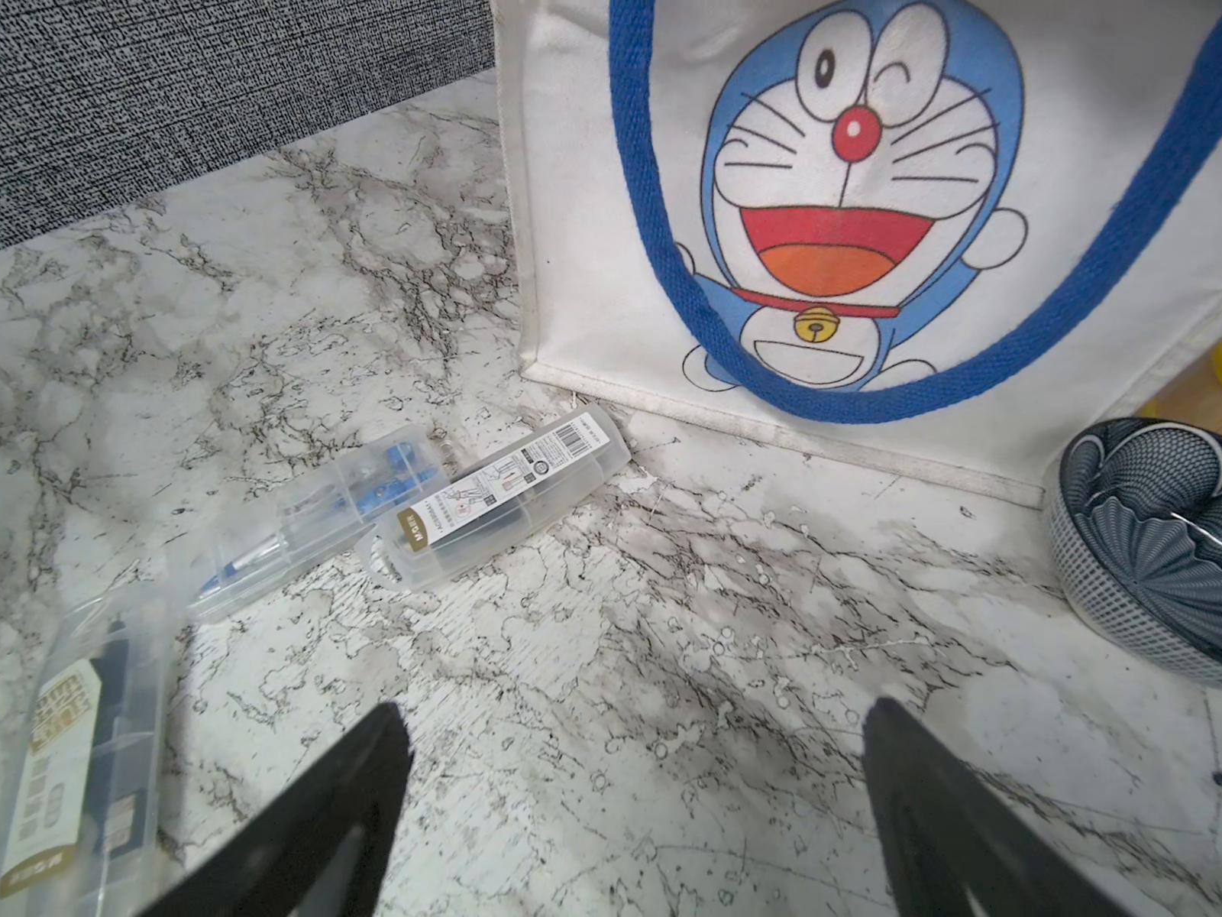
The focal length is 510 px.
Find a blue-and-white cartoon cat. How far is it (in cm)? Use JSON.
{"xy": [837, 184], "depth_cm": 19.5}
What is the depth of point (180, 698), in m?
0.22
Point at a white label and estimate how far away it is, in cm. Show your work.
Pixel: (501, 497)
Edges: (405, 533), (599, 426)
Size in the image = sqrt((599 - 405)^2 + (533 - 426)^2) = 222 px
Actual size: about 10.9 cm
Depth = focal length * actual size / size in the image = 510 * 10.9 / 222 = 25.0 cm
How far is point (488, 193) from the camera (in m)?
0.46
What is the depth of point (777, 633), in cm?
23.9
